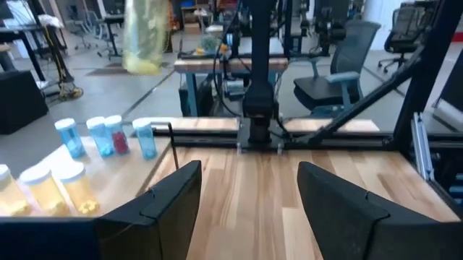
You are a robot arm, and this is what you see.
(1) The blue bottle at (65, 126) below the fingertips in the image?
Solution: no
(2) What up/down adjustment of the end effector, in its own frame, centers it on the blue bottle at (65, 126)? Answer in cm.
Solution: down 5.8 centimeters
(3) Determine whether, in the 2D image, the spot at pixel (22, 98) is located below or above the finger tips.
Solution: above
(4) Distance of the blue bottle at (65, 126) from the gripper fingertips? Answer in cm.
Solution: 36.5 centimeters
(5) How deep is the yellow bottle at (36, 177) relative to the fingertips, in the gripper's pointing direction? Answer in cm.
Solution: 12.2 centimeters
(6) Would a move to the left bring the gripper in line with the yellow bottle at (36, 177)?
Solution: yes
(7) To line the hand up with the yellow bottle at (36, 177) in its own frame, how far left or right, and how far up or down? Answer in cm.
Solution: left 22.4 centimeters; down 7.7 centimeters
